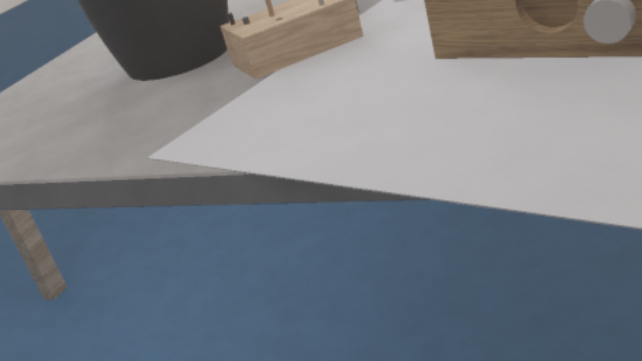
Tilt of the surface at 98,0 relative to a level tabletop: 84 degrees
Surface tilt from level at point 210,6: 79 degrees
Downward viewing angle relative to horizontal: 27 degrees
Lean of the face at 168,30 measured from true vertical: 12 degrees
